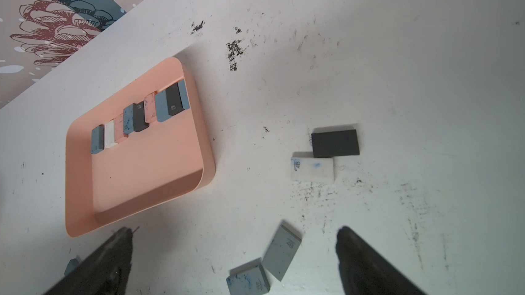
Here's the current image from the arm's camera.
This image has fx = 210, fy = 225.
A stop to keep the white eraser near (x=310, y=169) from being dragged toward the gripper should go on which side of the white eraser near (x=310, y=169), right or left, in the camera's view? Left.
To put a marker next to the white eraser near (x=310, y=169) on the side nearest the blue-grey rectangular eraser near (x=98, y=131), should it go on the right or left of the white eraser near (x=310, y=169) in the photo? Left.
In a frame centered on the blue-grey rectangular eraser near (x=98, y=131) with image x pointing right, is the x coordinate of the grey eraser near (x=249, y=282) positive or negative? Positive.
